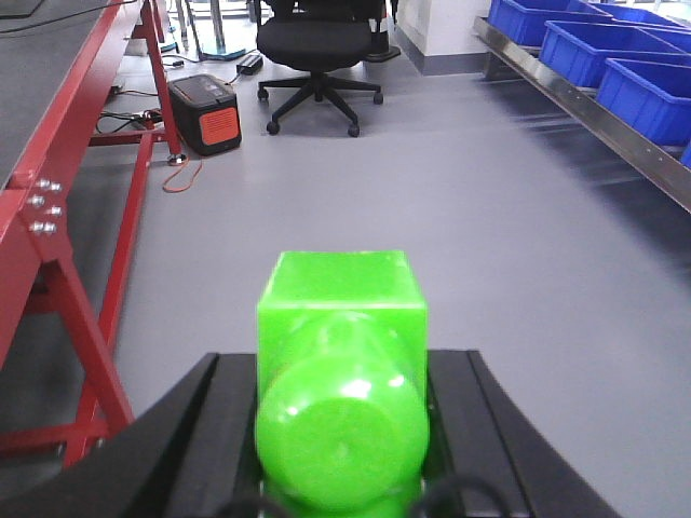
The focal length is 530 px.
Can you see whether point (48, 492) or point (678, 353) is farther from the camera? Point (678, 353)
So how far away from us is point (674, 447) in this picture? 1.29 m
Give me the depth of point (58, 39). 1.23 m
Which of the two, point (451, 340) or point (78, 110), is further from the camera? Point (451, 340)
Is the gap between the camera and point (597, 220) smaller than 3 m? Yes
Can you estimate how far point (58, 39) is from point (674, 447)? 1.75 m
